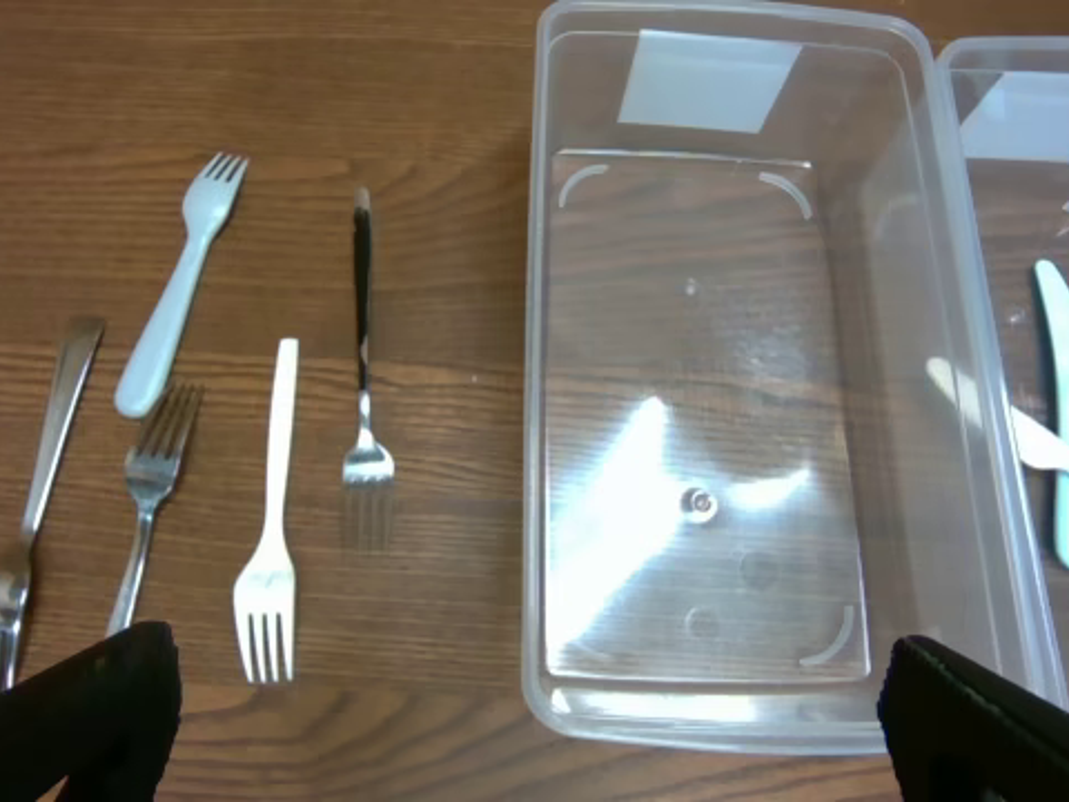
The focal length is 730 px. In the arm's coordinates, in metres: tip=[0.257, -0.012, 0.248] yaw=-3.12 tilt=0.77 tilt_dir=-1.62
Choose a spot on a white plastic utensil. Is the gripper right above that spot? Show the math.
White plastic utensil: pixel (212, 190)
Going straight down, the gripper lands at: (496, 645)
Offset right in the picture ≈ -0.161 m
Offset up in the picture ≈ 0.236 m
Picture right, in the arm's axes = (cos(yaw), sin(yaw)) = (cos(-3.12), sin(-3.12)) = (-1.000, -0.022)
Picture up, in the arm's axes = (-sin(yaw), cos(yaw)) = (0.022, -1.000)
Move = offset right × picture right + offset up × picture up = -0.161 × (-1.000, -0.022) + 0.236 × (0.022, -1.000) = (0.166, -0.232) m
Goal = tip + move = (0.257, -0.012) + (0.166, -0.232) = (0.423, -0.244) m
Length of the move = √(0.166² + (-0.232)²) = 0.285 m
Lined up (within 0.02 m)? 0.285 ≥ 0.02, so no
